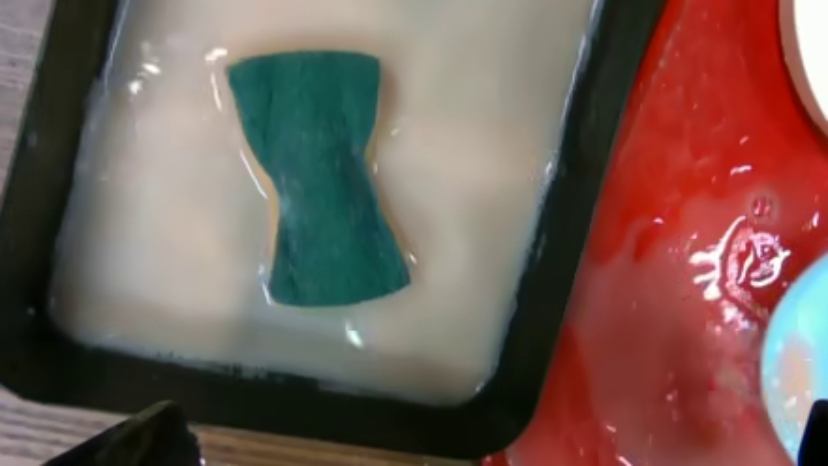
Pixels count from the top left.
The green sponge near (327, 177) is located 6.4 inches from the end effector's fingertips.
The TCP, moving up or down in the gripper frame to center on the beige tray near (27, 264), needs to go 1.2 inches down.
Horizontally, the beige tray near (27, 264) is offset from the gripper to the left.
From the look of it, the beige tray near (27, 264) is 8.0 inches from the camera.
